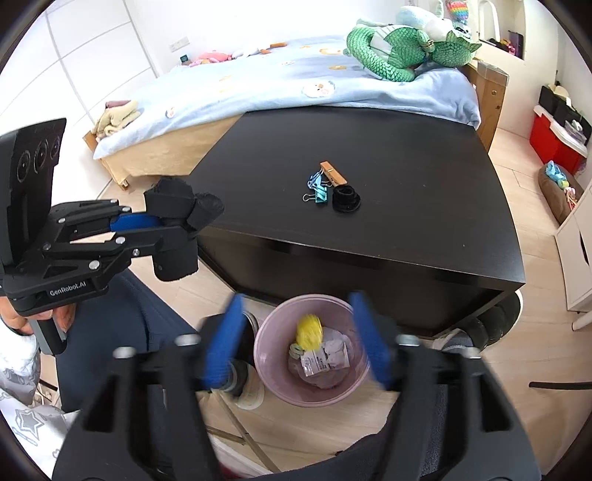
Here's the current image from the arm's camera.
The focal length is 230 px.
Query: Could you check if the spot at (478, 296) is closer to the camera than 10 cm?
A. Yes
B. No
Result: B.
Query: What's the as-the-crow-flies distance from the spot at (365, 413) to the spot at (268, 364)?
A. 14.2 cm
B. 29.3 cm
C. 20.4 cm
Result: B.
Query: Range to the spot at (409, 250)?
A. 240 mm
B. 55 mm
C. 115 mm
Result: A.
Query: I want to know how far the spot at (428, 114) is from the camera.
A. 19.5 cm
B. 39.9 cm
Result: B.
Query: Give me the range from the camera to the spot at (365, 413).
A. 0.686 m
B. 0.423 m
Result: B.
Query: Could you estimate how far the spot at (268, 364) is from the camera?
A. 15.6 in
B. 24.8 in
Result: A.
